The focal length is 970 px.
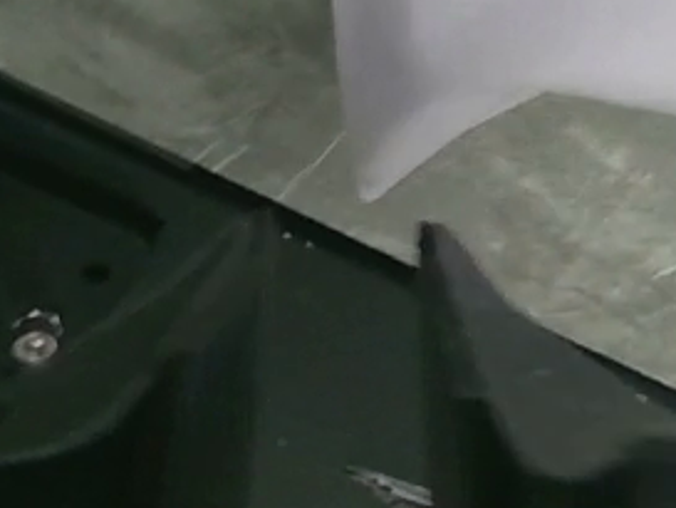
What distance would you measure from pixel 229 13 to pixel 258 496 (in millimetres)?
161

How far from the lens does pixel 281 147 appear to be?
0.22 metres

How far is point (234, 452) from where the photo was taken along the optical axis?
0.12 metres

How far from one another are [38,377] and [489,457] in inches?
1.75

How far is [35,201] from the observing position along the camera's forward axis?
0.711 ft

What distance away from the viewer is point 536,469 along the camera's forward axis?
4.4cm

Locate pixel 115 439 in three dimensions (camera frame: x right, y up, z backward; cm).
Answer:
(-1.5, -1.3, -7.0)

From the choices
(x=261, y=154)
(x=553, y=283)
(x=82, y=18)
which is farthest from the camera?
(x=553, y=283)

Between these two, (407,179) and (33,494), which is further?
(407,179)

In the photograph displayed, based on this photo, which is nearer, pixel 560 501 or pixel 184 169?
pixel 560 501

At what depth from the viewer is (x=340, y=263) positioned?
0.25 metres

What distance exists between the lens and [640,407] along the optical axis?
8.1 cm

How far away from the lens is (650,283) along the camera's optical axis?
0.885ft

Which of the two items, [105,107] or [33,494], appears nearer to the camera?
[33,494]

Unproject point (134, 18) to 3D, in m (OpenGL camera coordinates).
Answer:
(-0.042, 0.048, -0.196)

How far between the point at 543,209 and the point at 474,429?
0.583 ft

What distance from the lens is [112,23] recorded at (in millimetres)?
197

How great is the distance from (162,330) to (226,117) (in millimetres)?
122

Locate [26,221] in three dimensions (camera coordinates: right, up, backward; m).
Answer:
(-0.069, 0.008, -0.220)

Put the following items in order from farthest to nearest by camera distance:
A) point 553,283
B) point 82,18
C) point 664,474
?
point 553,283 > point 82,18 > point 664,474

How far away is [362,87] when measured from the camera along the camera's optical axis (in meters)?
0.21
